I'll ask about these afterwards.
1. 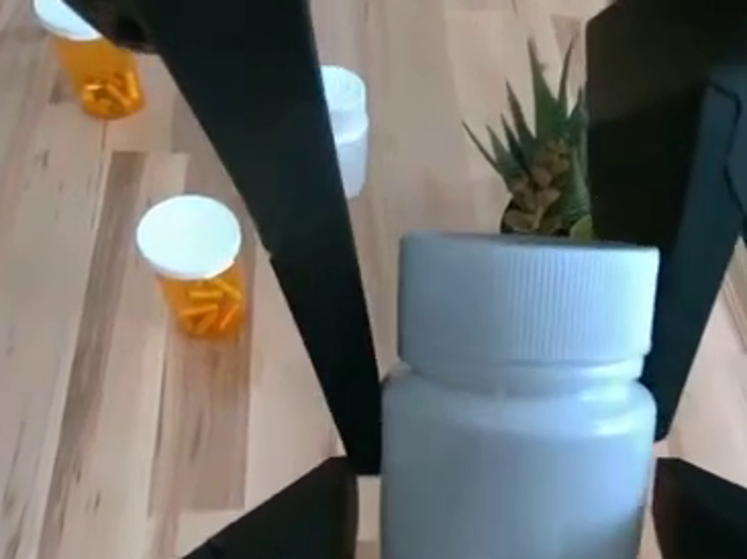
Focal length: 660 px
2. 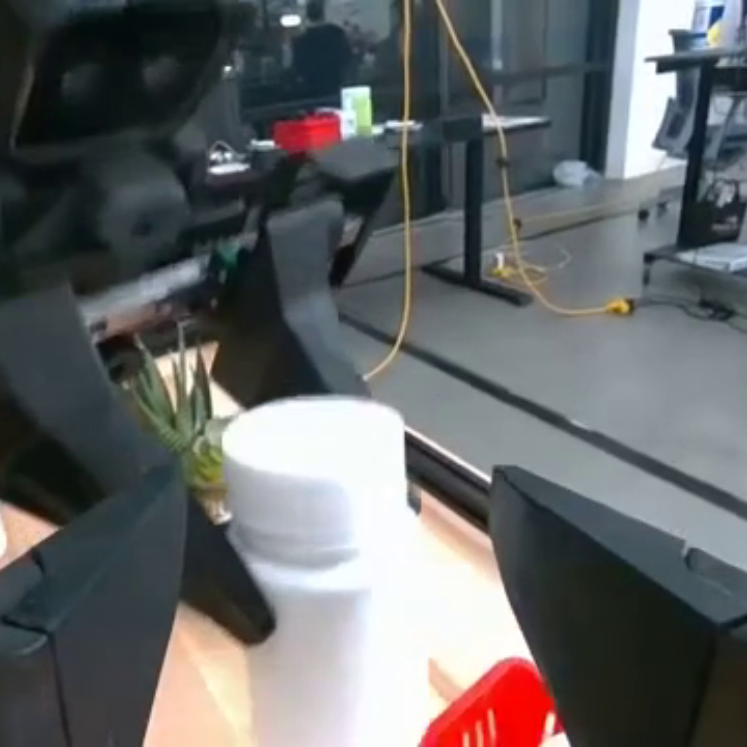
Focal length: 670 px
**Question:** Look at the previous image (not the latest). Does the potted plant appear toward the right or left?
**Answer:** right

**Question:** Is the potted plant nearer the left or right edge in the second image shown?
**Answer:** left

